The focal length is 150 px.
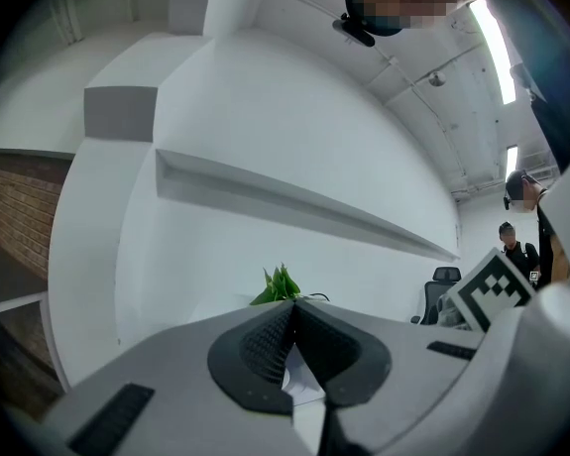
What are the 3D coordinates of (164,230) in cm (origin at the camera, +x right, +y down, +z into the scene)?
(-55.8, 1.0, 59.4)

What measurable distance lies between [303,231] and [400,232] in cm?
100.5

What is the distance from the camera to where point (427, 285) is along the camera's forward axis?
133.0 centimetres

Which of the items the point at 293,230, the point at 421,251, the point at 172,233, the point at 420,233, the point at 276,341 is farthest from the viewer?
the point at 421,251

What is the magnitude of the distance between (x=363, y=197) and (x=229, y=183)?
2.632ft

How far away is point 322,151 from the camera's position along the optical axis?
31.49 inches

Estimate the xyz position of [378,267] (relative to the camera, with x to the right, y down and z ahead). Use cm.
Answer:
(78.8, 33.5, 111.4)

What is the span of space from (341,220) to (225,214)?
74.8 centimetres

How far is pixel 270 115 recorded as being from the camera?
2.302 feet

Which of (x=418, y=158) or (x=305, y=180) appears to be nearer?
(x=305, y=180)

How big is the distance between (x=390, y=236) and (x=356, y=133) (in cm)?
97.6

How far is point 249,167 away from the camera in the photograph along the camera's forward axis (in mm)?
615

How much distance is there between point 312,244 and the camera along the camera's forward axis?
2.915ft

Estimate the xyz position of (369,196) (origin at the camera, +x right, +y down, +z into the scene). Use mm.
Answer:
(564, -213, 907)

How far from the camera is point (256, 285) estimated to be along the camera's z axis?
0.724 m

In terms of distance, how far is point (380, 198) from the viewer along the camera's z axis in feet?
3.145

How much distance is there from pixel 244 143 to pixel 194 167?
25.4 cm

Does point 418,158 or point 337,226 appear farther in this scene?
point 418,158

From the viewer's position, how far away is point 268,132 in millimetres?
678

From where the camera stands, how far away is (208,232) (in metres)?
0.675

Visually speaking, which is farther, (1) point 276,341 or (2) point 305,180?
(2) point 305,180

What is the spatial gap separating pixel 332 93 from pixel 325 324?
158.1cm

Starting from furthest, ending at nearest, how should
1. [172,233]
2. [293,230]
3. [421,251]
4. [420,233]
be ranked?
1. [421,251]
2. [420,233]
3. [293,230]
4. [172,233]
